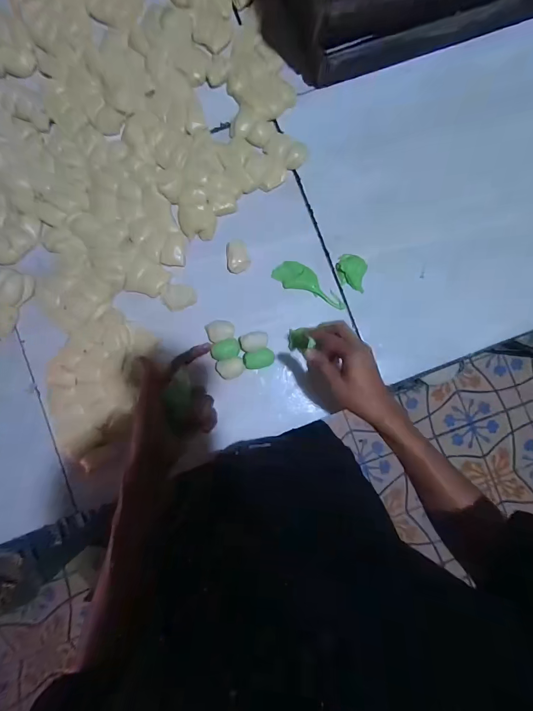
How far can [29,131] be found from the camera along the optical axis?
0.498 meters

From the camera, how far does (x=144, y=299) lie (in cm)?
49.3

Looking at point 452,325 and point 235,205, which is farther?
point 452,325

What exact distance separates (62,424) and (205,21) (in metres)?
0.667

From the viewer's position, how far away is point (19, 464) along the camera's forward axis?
524 millimetres

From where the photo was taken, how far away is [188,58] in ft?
1.650

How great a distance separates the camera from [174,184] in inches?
19.71

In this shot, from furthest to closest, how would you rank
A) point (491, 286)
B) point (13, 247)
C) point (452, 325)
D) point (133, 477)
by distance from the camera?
point (452, 325), point (491, 286), point (13, 247), point (133, 477)

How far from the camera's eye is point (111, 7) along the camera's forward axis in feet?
1.665

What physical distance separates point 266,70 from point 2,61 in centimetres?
41.3

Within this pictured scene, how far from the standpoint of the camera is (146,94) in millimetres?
499

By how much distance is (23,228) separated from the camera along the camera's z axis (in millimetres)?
491

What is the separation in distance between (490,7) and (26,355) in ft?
2.960

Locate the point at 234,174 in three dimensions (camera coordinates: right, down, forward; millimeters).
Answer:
(-51, -288, 506)

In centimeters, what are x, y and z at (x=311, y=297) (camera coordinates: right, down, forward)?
(7.1, -9.2, 50.5)

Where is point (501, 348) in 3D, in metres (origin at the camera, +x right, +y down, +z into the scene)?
(0.998, -0.028, 1.355)

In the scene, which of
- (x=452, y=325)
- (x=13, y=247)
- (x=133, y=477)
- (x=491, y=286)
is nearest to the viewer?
(x=133, y=477)

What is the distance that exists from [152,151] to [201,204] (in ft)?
0.370

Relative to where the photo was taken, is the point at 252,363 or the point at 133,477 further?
the point at 252,363

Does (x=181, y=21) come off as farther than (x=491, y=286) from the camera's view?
No

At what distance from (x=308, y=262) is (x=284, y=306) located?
8.1 centimetres

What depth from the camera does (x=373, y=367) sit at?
0.386m

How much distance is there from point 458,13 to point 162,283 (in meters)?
0.610
